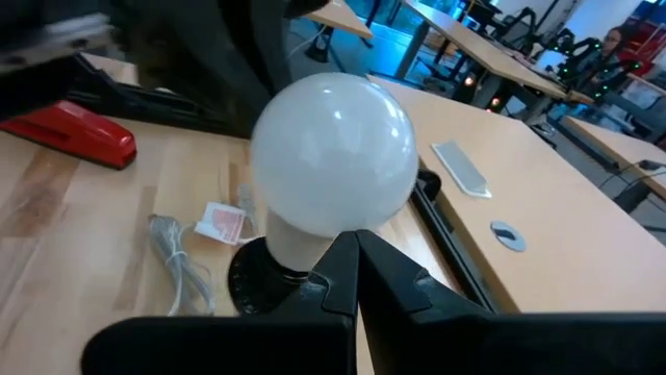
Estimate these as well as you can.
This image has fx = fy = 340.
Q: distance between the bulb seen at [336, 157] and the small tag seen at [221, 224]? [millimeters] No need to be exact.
Approximately 354 millimetres.
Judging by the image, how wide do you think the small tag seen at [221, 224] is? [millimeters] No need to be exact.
Approximately 49 millimetres.
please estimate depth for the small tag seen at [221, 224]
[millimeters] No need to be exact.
Approximately 425 millimetres.
